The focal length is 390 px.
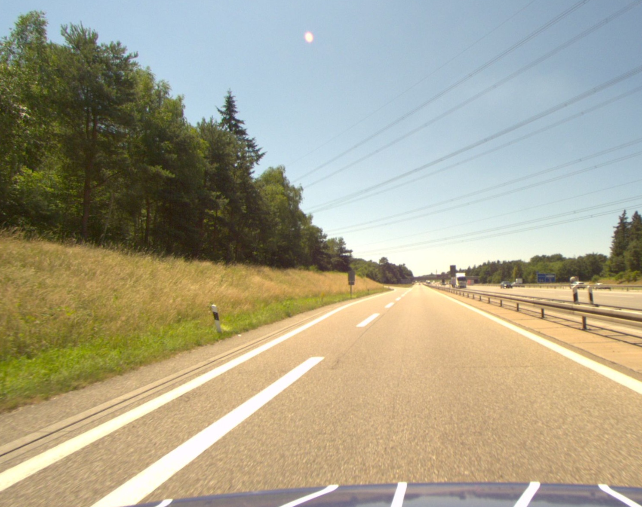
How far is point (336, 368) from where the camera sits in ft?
25.9

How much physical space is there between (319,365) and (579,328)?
879cm

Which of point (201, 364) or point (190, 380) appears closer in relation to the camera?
point (190, 380)

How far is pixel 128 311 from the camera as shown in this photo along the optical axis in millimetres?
12897

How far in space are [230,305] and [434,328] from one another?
9818 mm

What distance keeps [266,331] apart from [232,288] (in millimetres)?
8383

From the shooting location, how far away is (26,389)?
697cm

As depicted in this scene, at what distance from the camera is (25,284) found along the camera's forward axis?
1148 centimetres

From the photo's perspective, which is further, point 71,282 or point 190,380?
point 71,282

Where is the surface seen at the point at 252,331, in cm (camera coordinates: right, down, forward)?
(-221, 276, 1434)

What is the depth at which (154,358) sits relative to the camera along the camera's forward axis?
30.7 ft

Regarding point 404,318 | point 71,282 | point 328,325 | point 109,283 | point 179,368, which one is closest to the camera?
point 179,368

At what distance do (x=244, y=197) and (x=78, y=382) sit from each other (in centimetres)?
3705

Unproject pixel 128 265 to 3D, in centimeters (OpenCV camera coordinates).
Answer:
(-733, 56, 1764)

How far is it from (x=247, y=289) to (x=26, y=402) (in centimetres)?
1833

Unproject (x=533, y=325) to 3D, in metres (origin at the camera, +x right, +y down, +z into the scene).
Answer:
(7.57, 2.50, 12.47)

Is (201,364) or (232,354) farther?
(232,354)

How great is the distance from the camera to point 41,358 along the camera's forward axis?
28.1 ft

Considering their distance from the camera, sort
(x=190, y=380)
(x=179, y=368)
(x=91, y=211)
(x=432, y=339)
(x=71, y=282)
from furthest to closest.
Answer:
(x=91, y=211) > (x=71, y=282) > (x=432, y=339) > (x=179, y=368) > (x=190, y=380)

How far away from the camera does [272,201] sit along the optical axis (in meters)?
54.7

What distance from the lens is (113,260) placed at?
17.6 metres

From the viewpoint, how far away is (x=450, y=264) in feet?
172

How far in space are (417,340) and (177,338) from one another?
6.55 m
